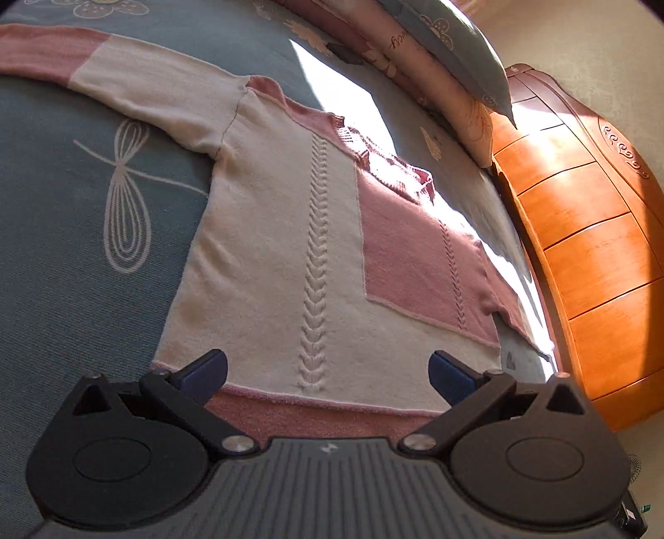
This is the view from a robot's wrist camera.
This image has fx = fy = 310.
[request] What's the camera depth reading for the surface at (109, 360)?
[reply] Roughly 13.1 centimetres
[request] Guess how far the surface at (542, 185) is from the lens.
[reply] Roughly 92.7 centimetres
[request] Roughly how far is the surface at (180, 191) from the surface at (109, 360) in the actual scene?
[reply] Roughly 13.0 centimetres
